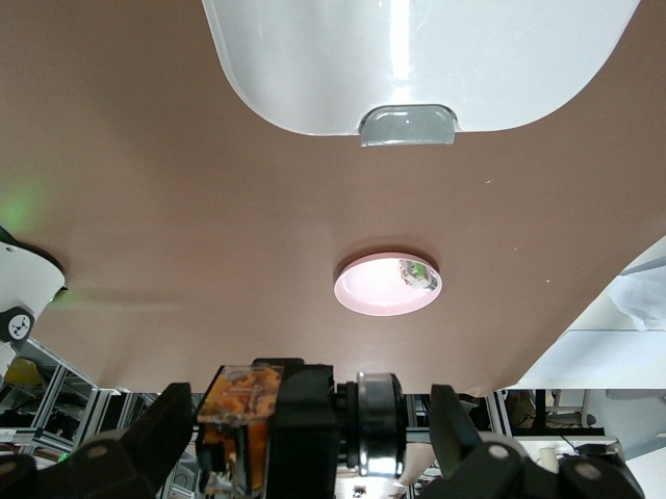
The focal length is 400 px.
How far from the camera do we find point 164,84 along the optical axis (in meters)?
0.41

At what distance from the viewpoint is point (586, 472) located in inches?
3.73

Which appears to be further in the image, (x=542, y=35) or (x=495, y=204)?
(x=495, y=204)

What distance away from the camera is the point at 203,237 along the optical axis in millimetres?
606

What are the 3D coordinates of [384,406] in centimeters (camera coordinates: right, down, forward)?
(1.7, 5.4, 14.3)

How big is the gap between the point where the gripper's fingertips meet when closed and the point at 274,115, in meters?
0.19

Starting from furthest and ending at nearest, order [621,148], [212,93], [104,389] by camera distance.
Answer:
[104,389], [621,148], [212,93]

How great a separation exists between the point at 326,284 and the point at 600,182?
43.6 cm

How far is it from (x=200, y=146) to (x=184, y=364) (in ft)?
2.38

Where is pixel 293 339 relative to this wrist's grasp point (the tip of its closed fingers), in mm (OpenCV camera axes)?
(-84, 128, 735)

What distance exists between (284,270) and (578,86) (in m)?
0.51

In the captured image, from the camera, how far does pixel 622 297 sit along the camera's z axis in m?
0.75

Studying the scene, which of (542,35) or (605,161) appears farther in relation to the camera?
(605,161)

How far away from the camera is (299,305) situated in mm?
775

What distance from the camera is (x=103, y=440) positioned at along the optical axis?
0.353ft

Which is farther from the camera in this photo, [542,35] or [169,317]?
[169,317]

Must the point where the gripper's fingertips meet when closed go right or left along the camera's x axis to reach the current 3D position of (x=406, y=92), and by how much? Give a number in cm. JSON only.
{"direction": "right", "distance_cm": 5.4}

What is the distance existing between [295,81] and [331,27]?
39mm

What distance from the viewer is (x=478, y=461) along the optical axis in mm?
102

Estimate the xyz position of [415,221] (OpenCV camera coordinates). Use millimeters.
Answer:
(113, -46, 577)

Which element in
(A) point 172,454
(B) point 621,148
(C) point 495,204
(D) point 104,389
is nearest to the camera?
(A) point 172,454

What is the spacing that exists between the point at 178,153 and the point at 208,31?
15.8cm

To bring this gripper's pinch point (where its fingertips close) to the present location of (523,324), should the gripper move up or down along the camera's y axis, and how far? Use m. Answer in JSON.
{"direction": "down", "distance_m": 0.087}

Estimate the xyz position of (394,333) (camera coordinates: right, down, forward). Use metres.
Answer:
(0.127, 0.172, 0.875)

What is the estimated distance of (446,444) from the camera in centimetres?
12.7

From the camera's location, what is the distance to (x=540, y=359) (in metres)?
1.00

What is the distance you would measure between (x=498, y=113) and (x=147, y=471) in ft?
0.89
